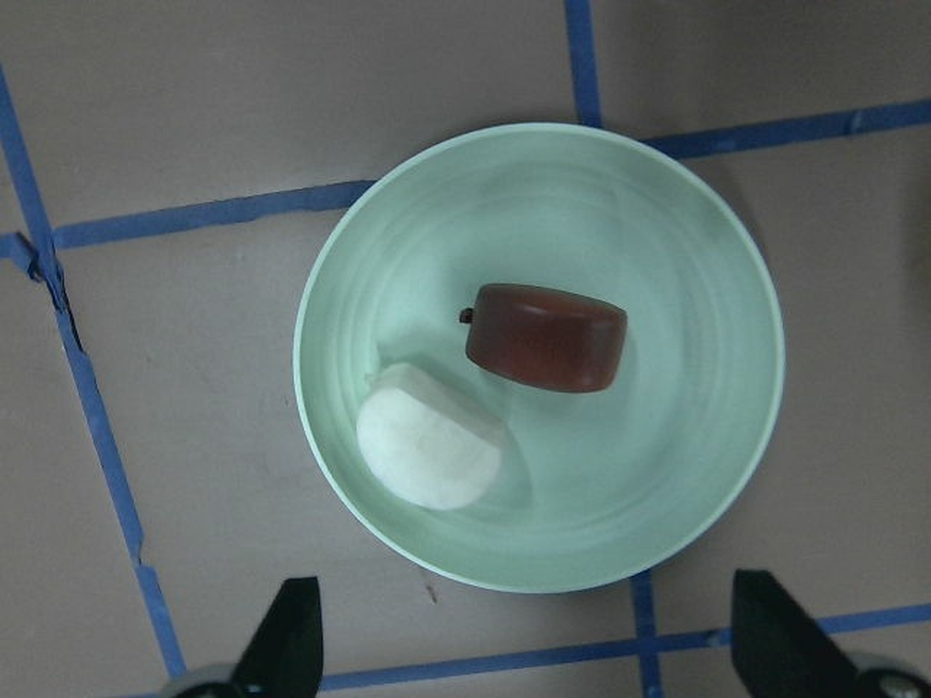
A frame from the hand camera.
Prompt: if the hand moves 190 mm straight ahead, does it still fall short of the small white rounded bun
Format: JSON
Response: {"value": false}

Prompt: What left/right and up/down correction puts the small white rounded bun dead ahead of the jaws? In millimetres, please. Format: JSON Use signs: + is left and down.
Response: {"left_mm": 28, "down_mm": -9}

